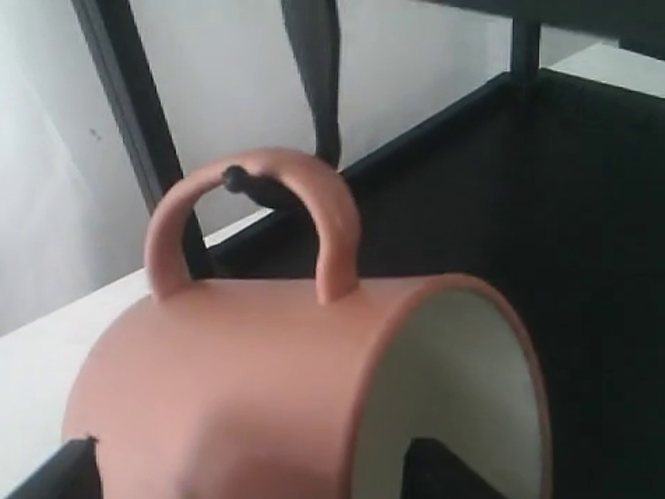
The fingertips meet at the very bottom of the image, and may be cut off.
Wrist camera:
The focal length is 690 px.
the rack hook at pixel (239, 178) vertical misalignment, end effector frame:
0.05m up
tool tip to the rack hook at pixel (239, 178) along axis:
0.03m
